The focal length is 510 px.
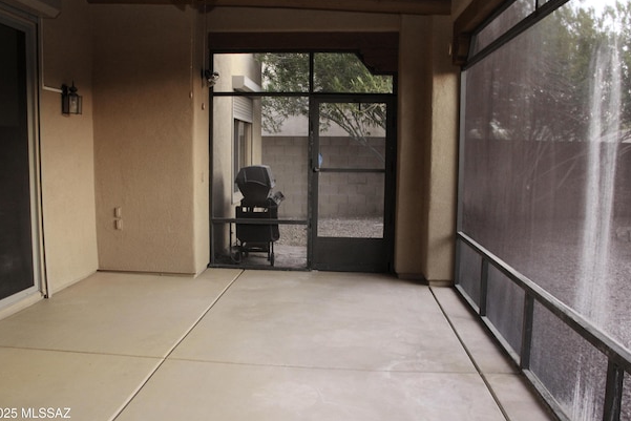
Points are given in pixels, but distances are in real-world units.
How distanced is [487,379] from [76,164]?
4102mm

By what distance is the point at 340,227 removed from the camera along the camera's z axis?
5657 mm

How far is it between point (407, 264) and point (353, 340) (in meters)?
1.94

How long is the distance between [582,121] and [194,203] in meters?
3.71

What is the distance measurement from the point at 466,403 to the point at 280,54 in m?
4.05

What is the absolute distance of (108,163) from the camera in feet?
17.2

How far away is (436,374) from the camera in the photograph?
3097 mm

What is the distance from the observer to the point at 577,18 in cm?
288

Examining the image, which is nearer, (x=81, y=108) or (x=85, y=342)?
(x=85, y=342)

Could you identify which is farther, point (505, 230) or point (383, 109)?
point (383, 109)

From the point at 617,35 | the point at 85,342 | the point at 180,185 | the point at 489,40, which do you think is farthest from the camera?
the point at 180,185

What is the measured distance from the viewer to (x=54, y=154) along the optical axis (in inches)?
178

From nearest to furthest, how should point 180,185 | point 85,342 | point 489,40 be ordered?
point 85,342 → point 489,40 → point 180,185

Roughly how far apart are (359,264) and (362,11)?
105 inches

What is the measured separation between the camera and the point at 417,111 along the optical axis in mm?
5233

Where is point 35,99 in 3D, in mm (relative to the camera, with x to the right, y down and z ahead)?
(-2338, -928, 4226)

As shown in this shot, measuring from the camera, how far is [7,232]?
400 cm

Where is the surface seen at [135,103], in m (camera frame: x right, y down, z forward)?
(-1.84, -1.10, 5.19)

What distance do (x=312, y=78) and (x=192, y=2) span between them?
4.62ft

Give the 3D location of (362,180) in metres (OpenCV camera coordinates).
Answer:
(0.52, -0.33, 5.54)

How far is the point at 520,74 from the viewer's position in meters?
3.68

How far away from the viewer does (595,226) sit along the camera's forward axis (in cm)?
255

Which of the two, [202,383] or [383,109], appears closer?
[202,383]
